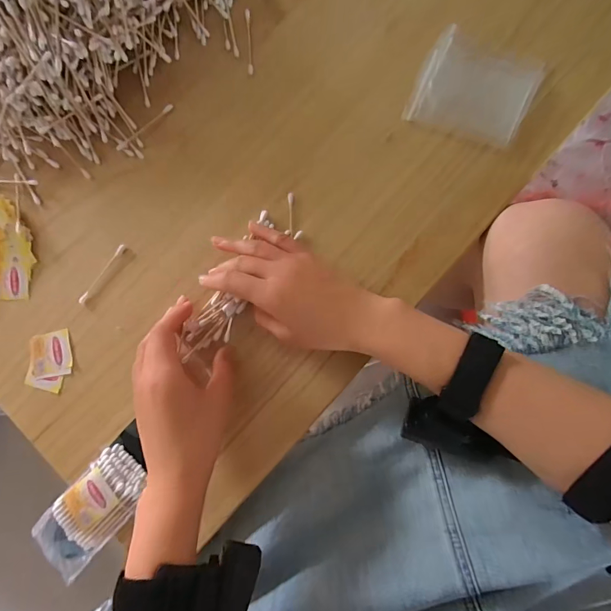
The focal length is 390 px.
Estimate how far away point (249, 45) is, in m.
0.401
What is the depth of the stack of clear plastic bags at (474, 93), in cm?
36.9
